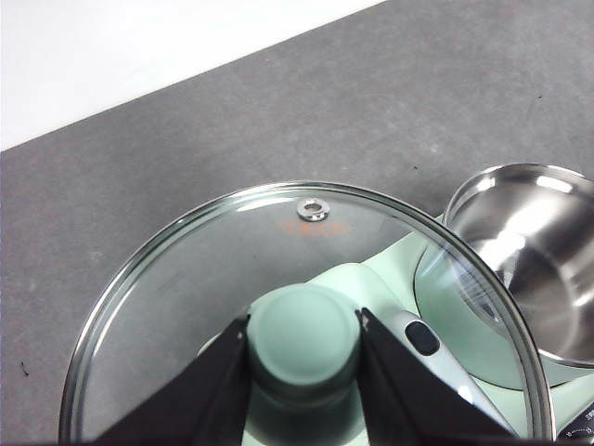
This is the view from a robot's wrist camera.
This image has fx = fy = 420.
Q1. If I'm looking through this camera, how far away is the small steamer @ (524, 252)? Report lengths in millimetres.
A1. 371 millimetres or so.

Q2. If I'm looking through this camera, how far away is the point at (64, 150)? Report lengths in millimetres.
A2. 517 millimetres or so.

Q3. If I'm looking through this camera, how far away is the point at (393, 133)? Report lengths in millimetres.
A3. 540 millimetres or so.

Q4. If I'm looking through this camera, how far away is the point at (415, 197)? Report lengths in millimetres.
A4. 489 millimetres or so.

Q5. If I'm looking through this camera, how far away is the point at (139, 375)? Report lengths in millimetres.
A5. 141 millimetres or so.

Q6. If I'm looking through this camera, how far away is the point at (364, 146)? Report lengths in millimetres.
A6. 528 millimetres or so.

